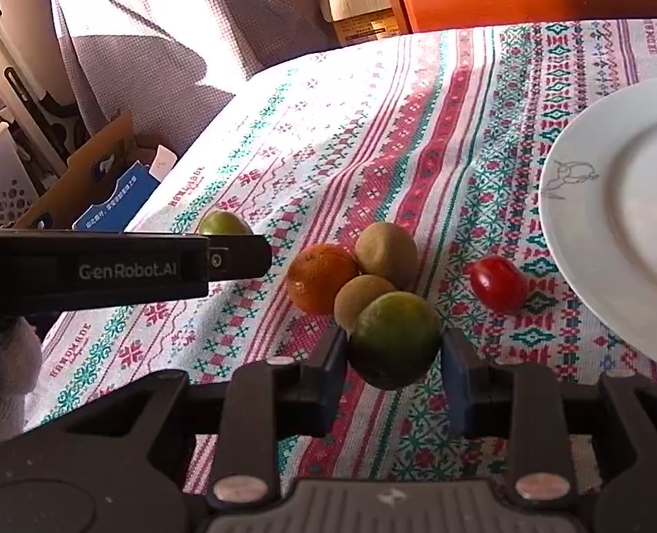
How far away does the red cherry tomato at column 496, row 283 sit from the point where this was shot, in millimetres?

192 mm from the camera.

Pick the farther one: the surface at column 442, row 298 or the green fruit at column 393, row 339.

The surface at column 442, row 298, I'd say.

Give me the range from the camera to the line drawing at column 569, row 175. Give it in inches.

Maybe 8.4 in.

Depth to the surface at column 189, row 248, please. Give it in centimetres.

Around 16.2 cm.

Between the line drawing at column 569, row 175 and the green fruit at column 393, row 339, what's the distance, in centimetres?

~13.5 cm

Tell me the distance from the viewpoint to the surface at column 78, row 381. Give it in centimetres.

Its depth is about 25.6 cm.

